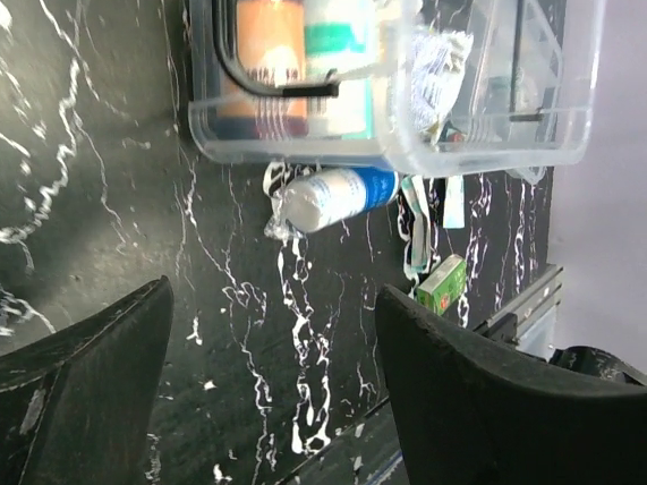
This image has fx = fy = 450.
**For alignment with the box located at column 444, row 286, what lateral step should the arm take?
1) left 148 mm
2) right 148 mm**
2) right 148 mm

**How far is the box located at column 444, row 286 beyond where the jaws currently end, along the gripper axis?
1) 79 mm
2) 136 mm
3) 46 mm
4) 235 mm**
2) 136 mm

